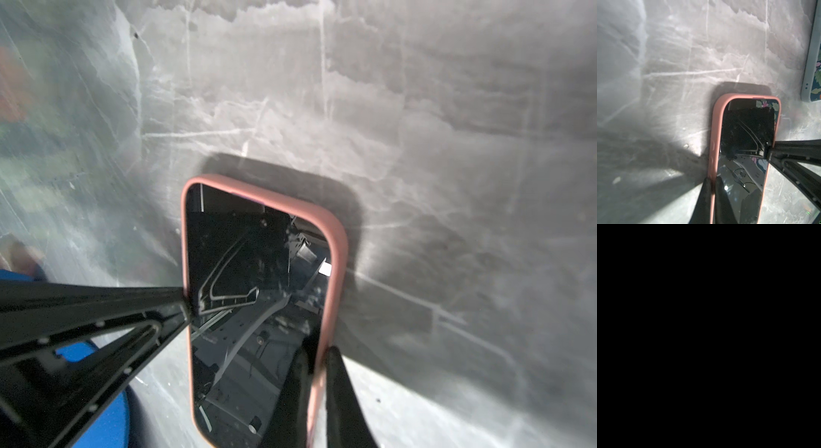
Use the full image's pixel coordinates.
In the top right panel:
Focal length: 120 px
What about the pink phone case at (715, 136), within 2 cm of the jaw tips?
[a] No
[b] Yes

a

